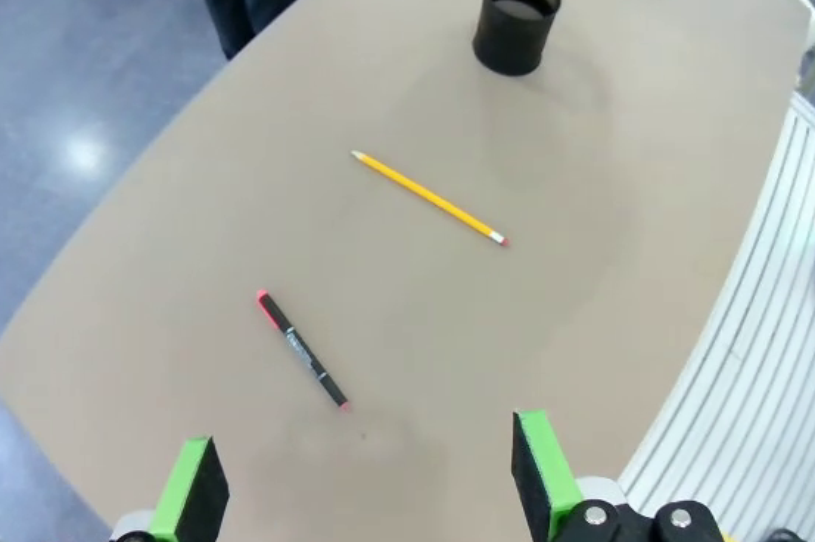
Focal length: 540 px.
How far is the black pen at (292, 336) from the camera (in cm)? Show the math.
Real span ≈ 14.0 cm
Endpoints: (258, 292), (348, 410)
Span in pixels = √((348 - 258)² + (410 - 292)²) = 148 px
Distance = focal length × real span / span in pixels = 540 × 14.0 / 148 = 51.1 cm
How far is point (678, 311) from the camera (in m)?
0.484
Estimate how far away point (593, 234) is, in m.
0.508
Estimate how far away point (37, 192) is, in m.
1.632
